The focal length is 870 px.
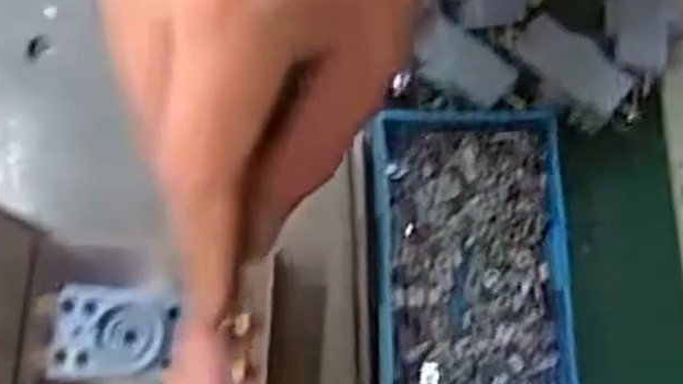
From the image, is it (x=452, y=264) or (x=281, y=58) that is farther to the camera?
(x=452, y=264)

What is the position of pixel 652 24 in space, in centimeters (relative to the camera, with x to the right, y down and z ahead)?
(12.3, -6.6, 33.9)

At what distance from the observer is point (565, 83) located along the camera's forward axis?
0.33 metres

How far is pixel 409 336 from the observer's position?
0.32m

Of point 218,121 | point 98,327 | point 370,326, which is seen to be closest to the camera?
point 218,121

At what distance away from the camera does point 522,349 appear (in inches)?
12.87

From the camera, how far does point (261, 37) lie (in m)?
0.18

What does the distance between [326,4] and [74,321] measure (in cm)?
13.9

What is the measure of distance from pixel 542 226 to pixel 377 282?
6.8 cm

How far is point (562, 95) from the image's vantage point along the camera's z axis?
33.7 cm

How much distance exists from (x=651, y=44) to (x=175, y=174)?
225 mm

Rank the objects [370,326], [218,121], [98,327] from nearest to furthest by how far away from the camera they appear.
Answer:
[218,121] < [98,327] < [370,326]

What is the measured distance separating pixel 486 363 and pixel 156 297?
128mm

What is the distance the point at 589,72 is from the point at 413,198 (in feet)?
0.28

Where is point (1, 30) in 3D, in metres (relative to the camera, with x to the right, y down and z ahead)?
(-0.131, -0.063, 0.340)

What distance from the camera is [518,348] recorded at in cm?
32.7

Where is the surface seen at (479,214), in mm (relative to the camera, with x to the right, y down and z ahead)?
(54, 9, 338)

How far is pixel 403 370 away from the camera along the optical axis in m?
0.32

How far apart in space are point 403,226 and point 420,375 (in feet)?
0.19

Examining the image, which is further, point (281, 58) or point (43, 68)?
point (43, 68)

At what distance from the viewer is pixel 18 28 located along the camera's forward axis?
1.114 feet

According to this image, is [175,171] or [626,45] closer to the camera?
[175,171]

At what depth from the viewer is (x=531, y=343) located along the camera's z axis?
32.7 centimetres
